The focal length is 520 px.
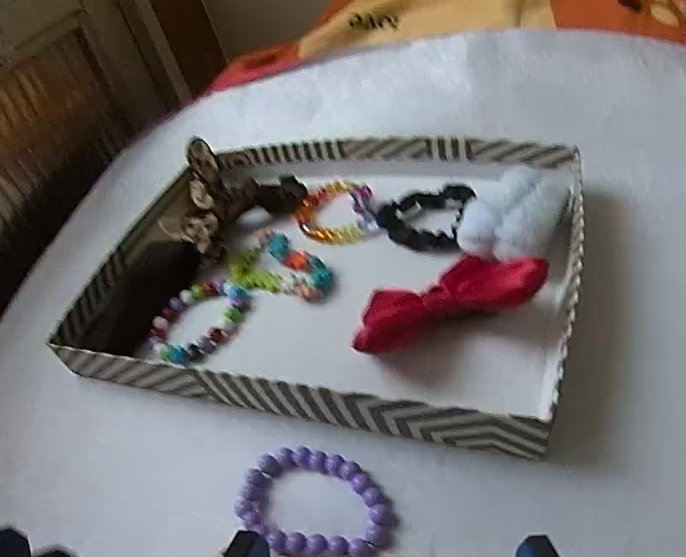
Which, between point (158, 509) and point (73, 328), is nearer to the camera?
point (158, 509)

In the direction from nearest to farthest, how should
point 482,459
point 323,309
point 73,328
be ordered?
point 482,459
point 323,309
point 73,328

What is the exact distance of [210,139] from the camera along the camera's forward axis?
1.661ft

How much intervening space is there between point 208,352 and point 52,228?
456mm

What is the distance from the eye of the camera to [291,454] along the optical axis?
0.789ft

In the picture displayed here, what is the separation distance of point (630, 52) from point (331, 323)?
368mm

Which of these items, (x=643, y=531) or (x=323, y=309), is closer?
(x=643, y=531)

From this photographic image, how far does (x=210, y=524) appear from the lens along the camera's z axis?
0.228 m

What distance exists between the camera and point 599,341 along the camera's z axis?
0.250 metres

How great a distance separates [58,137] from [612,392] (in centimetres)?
71.7

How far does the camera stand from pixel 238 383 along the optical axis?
251 millimetres

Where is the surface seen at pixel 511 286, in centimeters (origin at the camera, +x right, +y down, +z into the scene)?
(8.2, 0.2, 24.1)

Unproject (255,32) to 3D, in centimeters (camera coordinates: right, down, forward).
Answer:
(-15.9, -45.0, 83.8)

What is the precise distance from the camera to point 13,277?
56.1cm

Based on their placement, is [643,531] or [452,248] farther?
[452,248]

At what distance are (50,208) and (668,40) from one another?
745 millimetres

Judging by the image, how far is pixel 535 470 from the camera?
0.207 m

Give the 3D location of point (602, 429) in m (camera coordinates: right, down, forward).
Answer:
(0.123, 0.067, 0.212)

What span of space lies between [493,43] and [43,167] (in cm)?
56.4

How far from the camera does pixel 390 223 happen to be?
34.7cm

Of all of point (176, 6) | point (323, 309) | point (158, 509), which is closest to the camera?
point (158, 509)

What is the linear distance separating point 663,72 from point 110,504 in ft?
1.773

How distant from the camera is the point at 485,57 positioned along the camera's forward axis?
42.6 centimetres
